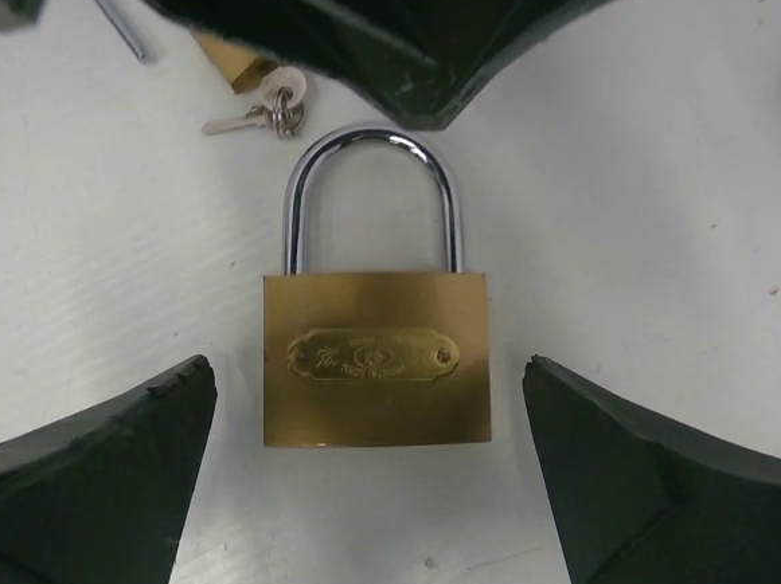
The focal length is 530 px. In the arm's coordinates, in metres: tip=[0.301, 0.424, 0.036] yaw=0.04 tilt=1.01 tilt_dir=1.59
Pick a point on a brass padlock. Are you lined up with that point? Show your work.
Brass padlock: pixel (377, 359)
Going straight down, the gripper lands at: (370, 368)
Gap right in the picture ≈ 0.002 m
Gap up in the picture ≈ 0.003 m
Picture right, in the arm's axes = (cos(yaw), sin(yaw)) = (cos(0.04), sin(0.04)) = (0.999, 0.040)
Picture up, in the arm's axes = (-sin(yaw), cos(yaw)) = (-0.040, 0.999)
Move = gap right · picture right + gap up · picture up = 0.002 · (0.999, 0.040) + 0.003 · (-0.040, 0.999) = (0.002, 0.003) m
New position = tip + move = (0.301, 0.424) + (0.002, 0.003) = (0.303, 0.427) m
Distance to move = √(0.002² + 0.003²) = 0.004 m
Lined up (within 0.02 m)? 0.004 < 0.02, so yes
